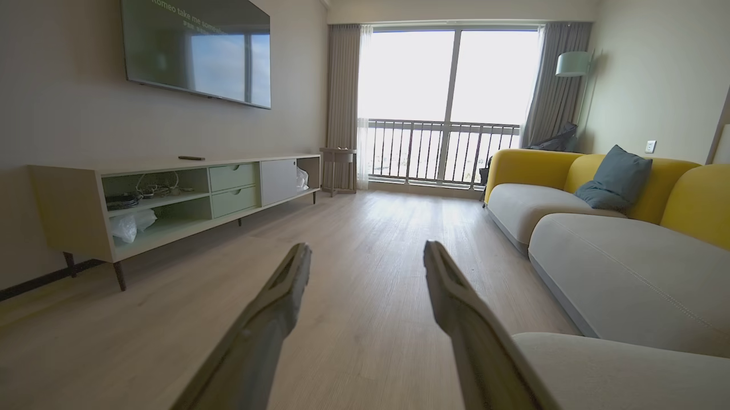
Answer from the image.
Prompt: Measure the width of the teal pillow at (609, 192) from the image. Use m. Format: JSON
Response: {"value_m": 0.34}

